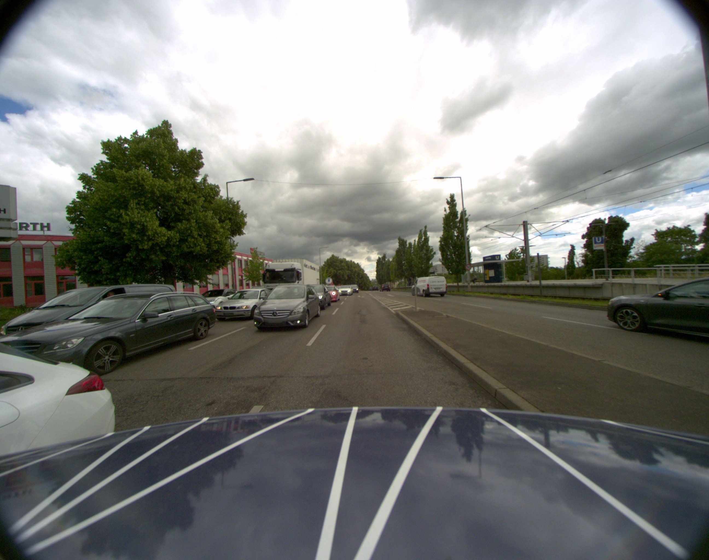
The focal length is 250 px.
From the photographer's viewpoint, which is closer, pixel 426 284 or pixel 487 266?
pixel 426 284

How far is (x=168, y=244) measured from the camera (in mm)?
13525

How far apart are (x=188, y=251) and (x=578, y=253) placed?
2455 inches

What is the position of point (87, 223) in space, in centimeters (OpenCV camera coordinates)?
(-1544, -341, 1433)

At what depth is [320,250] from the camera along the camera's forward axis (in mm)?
62660

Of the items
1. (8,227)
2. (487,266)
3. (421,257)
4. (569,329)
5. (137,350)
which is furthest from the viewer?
(421,257)

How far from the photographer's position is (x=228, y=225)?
1645 cm

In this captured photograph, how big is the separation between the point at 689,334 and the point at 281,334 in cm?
1011

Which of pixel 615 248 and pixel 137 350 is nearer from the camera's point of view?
pixel 137 350

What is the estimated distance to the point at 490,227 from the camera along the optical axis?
25629 mm

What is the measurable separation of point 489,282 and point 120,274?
117 ft

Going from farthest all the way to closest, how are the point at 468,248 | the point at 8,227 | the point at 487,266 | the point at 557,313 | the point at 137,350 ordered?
the point at 487,266 → the point at 468,248 → the point at 8,227 → the point at 557,313 → the point at 137,350

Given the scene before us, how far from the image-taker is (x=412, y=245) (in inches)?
1673

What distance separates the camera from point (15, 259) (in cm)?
2407

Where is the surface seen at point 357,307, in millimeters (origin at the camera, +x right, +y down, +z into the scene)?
(115, 1610, 16221)

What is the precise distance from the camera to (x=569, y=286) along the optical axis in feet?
61.2

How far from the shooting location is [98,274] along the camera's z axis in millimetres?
13975

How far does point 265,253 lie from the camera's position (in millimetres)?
55400

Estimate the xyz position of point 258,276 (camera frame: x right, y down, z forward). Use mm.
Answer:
(-11626, -711, 29686)

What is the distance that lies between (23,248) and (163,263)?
23.8 meters

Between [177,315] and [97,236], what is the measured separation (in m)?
11.0

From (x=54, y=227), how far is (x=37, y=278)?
551 cm
